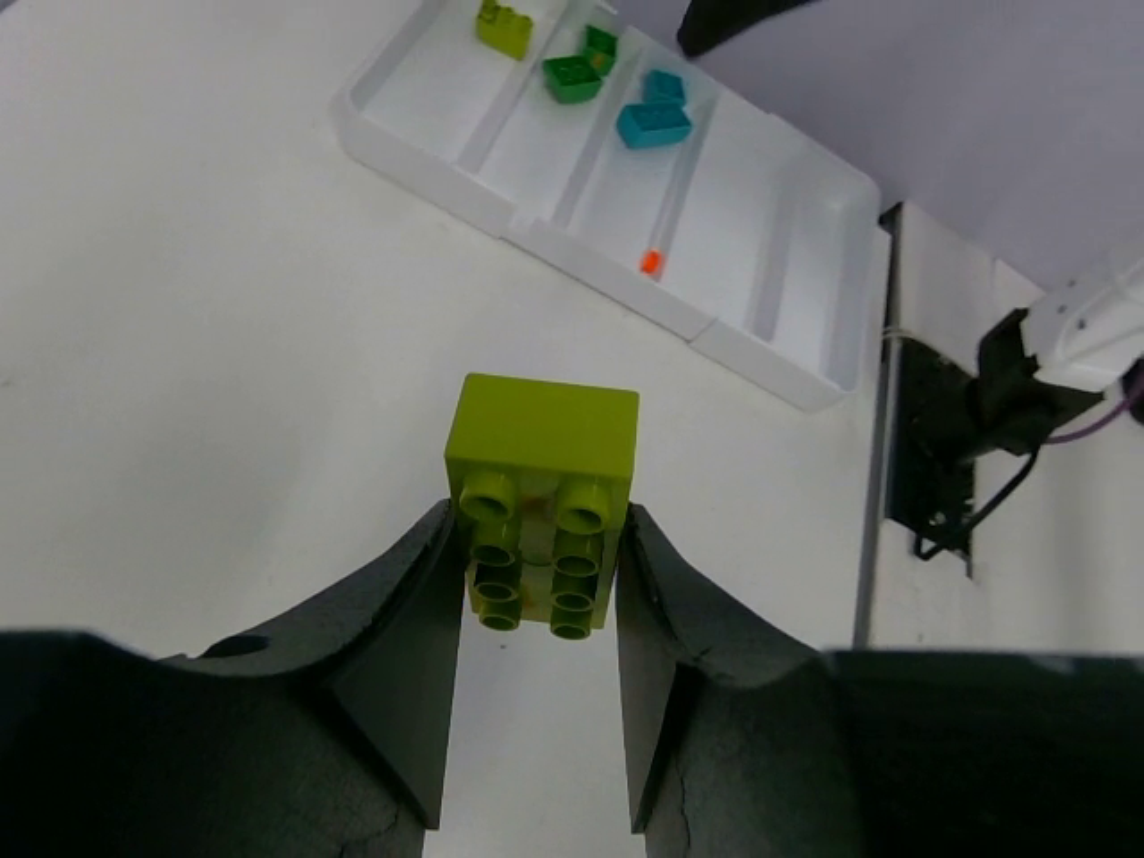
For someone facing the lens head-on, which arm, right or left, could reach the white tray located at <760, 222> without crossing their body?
Left
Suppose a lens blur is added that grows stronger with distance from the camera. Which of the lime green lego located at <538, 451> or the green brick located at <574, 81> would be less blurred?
The lime green lego
